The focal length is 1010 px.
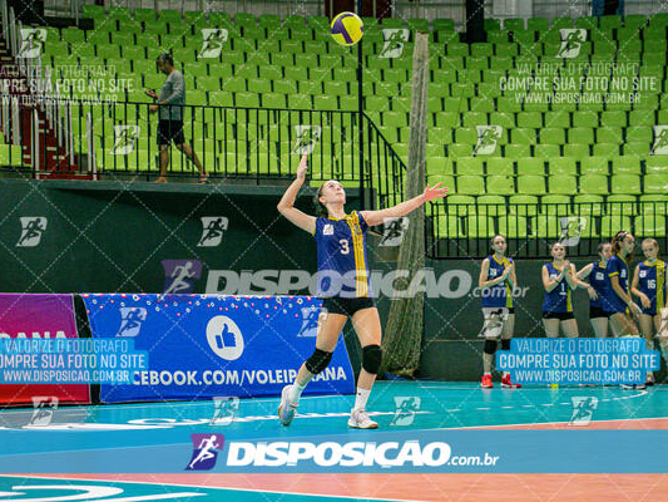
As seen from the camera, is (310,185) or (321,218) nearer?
(321,218)

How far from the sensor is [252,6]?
25.4 meters

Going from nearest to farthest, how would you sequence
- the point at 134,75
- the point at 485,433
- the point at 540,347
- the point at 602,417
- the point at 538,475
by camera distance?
the point at 538,475 → the point at 485,433 → the point at 602,417 → the point at 540,347 → the point at 134,75

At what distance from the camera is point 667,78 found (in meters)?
21.4

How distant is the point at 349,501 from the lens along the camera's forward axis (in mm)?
5111

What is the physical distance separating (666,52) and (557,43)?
2.39 metres

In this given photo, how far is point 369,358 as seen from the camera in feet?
28.7

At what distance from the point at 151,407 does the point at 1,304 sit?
2.04m

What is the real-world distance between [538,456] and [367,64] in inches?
624

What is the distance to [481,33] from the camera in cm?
2411

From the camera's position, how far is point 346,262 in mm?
8924

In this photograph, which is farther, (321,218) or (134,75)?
(134,75)

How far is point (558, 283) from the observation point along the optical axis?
15.0 meters

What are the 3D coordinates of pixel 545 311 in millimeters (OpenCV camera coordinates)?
(3183, 914, 15179)

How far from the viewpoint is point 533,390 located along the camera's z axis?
45.2 ft

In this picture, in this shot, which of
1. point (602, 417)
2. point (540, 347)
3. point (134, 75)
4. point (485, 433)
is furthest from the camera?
point (134, 75)

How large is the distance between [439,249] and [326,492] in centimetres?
1171

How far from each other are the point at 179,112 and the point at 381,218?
6.68 metres

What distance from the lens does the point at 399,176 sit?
17874mm

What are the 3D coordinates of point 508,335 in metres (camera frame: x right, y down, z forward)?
(2.56, 1.24, 14.85)

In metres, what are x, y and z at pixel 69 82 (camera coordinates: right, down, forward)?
(-4.65, -2.96, 17.66)

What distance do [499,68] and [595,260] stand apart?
7097mm

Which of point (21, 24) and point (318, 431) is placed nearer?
point (318, 431)
